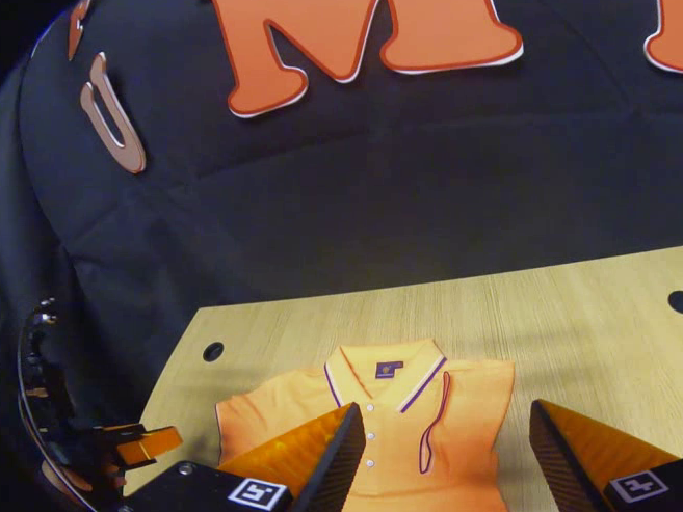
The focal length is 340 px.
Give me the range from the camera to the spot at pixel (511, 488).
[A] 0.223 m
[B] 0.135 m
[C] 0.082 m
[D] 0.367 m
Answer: A
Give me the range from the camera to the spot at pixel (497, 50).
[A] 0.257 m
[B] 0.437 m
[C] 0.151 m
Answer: A
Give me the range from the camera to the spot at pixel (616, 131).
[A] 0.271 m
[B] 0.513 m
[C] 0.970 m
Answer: A
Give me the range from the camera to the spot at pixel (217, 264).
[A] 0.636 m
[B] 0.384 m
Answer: A
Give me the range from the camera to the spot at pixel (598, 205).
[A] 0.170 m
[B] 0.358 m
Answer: B
